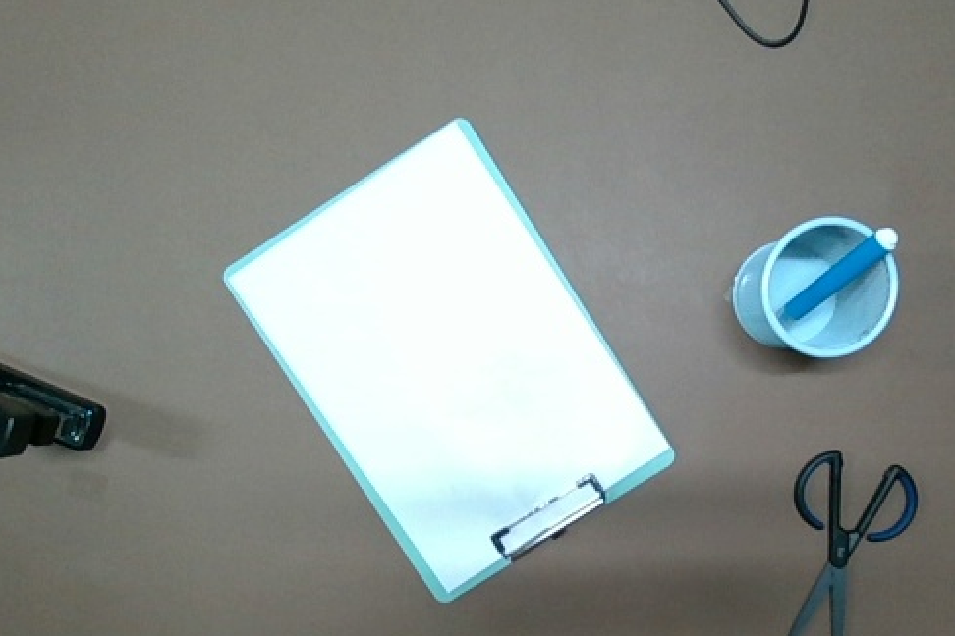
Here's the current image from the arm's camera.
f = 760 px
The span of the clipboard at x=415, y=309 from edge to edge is twenty-two centimetres.
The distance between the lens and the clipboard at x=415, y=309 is fifty-eight centimetres.
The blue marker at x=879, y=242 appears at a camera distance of forty-seven centimetres.
